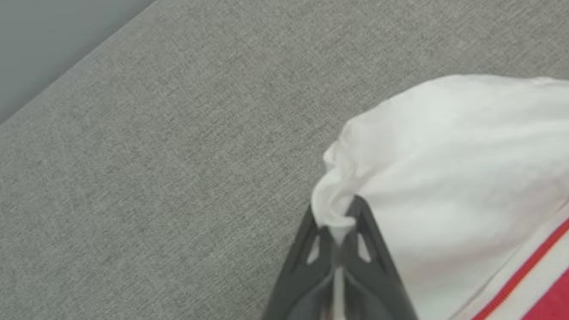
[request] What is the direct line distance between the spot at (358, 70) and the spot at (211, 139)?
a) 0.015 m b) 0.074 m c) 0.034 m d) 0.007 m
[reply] b
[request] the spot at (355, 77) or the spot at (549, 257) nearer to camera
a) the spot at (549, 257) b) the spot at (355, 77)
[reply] a
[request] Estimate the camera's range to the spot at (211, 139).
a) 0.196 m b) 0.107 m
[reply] a
